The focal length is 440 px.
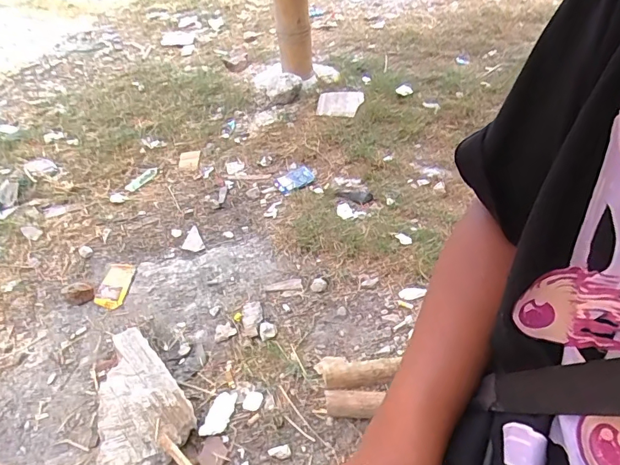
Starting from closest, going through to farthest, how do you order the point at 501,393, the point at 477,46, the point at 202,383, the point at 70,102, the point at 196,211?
the point at 501,393, the point at 202,383, the point at 196,211, the point at 70,102, the point at 477,46

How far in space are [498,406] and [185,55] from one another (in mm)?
1791

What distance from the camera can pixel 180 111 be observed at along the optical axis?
1407 millimetres

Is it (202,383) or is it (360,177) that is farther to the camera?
(360,177)

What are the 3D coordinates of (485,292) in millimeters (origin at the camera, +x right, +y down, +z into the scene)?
(125, 43, 316)

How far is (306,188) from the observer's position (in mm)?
1177

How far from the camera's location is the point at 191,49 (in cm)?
178.4

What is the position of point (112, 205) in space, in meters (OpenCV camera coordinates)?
(-0.511, -0.070, 1.139)

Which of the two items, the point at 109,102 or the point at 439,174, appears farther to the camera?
the point at 109,102

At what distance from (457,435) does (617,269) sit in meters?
0.167

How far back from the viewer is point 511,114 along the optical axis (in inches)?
10.84

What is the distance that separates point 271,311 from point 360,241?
0.261m

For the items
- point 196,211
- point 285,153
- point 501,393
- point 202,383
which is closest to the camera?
point 501,393

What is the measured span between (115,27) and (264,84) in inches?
32.48

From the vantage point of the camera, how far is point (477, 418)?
11.75 inches

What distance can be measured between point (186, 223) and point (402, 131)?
673mm

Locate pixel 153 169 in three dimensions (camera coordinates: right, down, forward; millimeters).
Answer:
(-440, -177, 1240)

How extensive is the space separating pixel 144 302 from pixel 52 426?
261 millimetres

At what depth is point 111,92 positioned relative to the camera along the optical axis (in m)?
1.548

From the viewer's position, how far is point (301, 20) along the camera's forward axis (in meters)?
1.334

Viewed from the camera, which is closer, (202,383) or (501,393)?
(501,393)

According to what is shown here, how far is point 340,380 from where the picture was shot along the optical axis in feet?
2.312

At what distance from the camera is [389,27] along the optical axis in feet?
6.139
